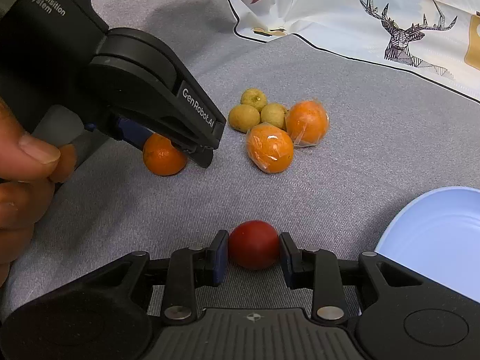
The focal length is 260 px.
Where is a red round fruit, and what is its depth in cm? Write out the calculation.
Location: (254, 245)
Edge pixels: (253, 220), (253, 269)
Apparent span = 269 - 220 = 49 px
True span ≈ 2.6 cm
Depth = focal length · true span / apparent span = 260 · 2.6 / 49 = 13.8 cm
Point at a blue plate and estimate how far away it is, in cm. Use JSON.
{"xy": [461, 237], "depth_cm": 15.2}
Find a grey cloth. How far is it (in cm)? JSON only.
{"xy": [402, 137], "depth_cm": 22.9}
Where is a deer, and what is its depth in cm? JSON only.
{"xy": [396, 51], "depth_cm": 35.0}
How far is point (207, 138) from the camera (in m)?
0.138
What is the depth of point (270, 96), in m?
0.280
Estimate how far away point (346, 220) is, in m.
0.181
